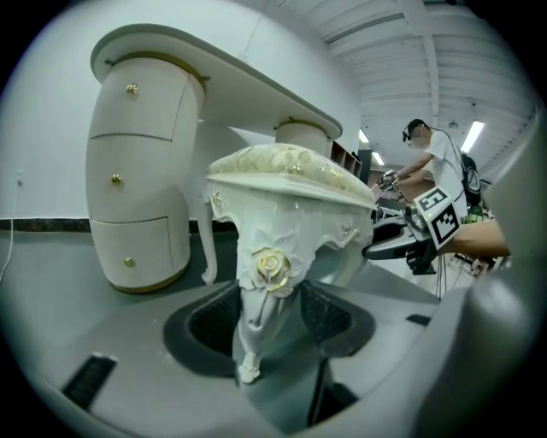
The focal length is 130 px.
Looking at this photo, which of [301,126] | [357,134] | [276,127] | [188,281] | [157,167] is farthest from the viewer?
[357,134]

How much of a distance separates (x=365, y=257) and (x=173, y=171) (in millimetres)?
536

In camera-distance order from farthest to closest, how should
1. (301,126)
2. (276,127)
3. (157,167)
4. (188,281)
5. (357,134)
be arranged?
(357,134)
(276,127)
(301,126)
(188,281)
(157,167)

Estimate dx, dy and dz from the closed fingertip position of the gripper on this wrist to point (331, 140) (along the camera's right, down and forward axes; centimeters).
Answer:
(33.8, -51.7, 55.3)

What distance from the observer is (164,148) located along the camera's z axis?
265 millimetres

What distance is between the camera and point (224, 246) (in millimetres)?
655

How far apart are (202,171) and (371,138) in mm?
4265

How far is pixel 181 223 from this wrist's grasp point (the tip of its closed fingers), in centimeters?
43.7

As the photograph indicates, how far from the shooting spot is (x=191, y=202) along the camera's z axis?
29.14 inches

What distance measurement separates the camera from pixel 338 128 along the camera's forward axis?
513mm

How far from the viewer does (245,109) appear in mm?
493

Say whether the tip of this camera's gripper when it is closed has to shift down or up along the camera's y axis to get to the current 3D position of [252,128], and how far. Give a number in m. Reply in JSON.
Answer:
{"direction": "up", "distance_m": 0.628}

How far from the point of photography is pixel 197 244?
2.089 feet

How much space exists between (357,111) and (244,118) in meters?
1.935

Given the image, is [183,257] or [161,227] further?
[183,257]

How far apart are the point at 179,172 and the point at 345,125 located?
6.120 ft

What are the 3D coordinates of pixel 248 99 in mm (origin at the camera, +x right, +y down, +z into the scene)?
(-102, -489, 414)

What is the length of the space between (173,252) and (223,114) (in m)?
0.701

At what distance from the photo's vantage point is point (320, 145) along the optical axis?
56.9 cm

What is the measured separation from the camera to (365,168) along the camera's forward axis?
1781 mm

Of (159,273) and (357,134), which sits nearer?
(159,273)

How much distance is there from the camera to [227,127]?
0.713 metres

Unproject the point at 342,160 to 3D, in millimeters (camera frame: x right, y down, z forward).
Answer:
(773, -650, 1271)

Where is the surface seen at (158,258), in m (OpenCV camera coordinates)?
(-0.351, 0.124, 0.309)

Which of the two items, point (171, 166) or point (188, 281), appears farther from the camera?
point (188, 281)

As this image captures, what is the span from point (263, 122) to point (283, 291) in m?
0.793

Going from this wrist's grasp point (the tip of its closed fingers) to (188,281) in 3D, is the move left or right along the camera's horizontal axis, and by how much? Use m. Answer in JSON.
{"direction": "left", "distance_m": 0.310}
